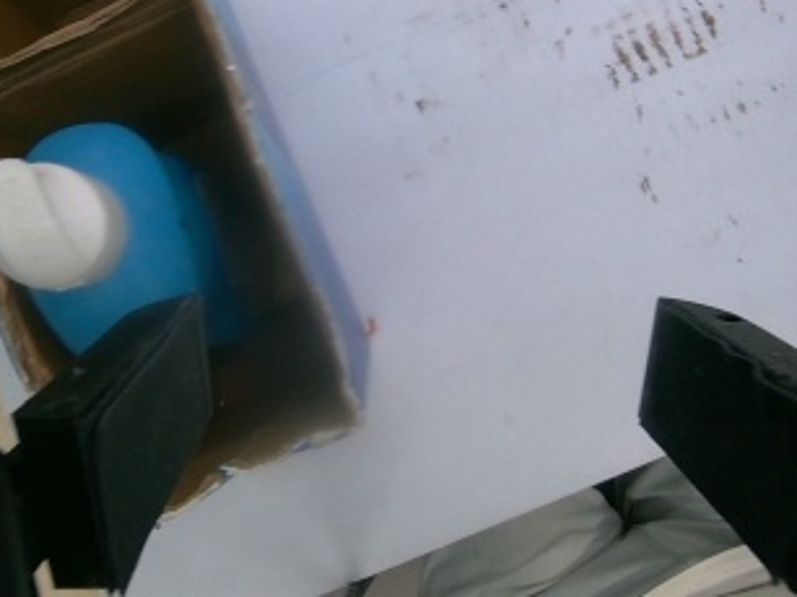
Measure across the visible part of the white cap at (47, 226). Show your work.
Physical size: about 3.1 cm
Opposite edges: (39, 285), (57, 164)
Apparent size = sqrt((57 - 39)^2 + (285 - 164)^2) = 122 px
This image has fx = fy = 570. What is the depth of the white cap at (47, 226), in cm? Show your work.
Distance = focal length * physical size / apparent size = 570 * 3.1 / 122 = 14.5 cm
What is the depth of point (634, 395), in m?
0.348
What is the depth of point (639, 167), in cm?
34.0
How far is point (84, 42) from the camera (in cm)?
17.5
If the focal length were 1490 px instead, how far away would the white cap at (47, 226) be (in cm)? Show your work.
Distance = focal length * physical size / apparent size = 1490 * 3.1 / 122 = 37.9 cm
